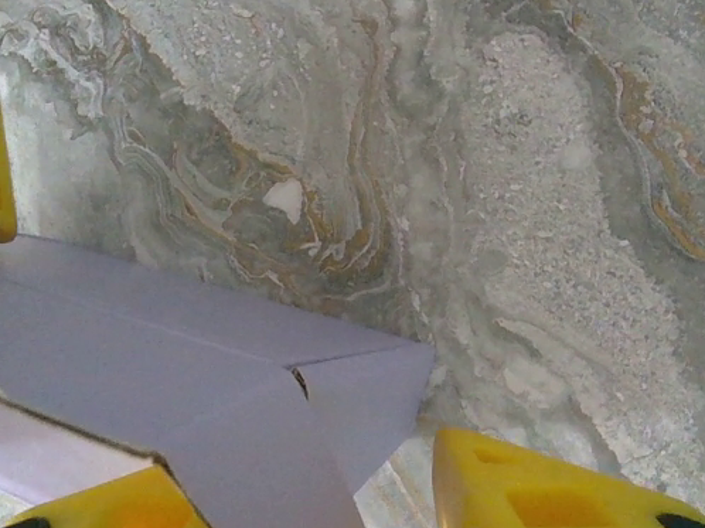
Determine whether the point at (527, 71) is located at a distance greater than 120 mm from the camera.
Yes.
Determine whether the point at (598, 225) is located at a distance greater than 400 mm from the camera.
No.
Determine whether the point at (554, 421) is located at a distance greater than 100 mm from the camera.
Yes.
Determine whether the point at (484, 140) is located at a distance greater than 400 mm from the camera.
No.
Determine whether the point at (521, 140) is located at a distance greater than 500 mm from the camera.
No.
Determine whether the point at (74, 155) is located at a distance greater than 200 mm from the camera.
Yes.
